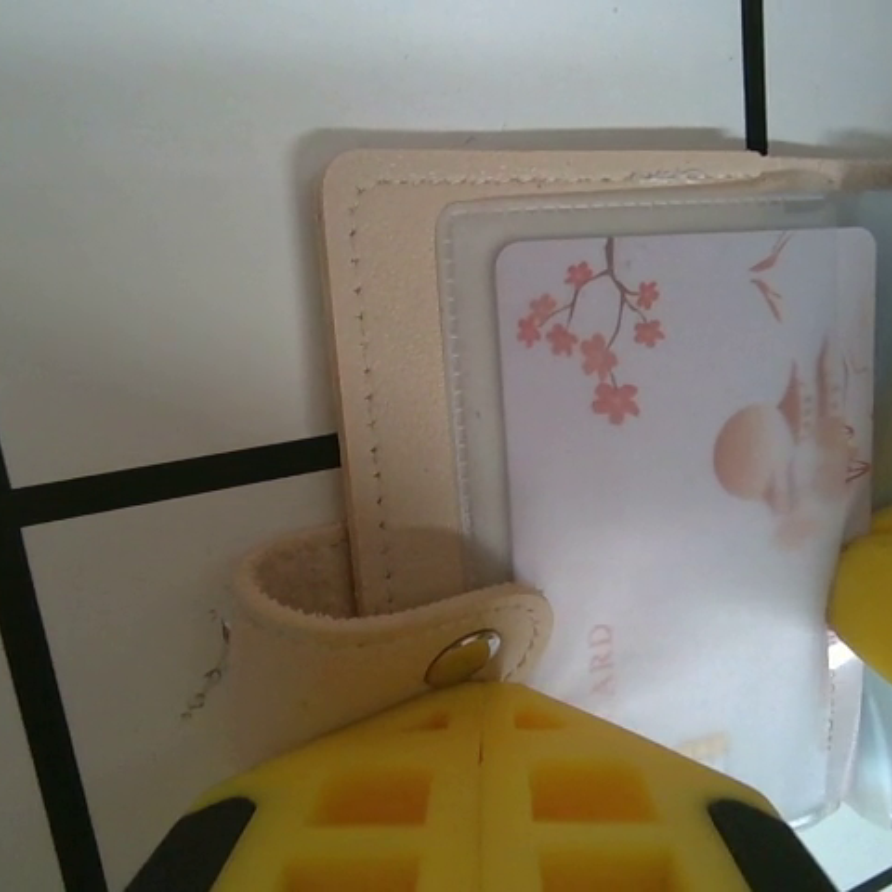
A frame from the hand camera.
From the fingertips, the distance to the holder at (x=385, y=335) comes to 2.0 inches.
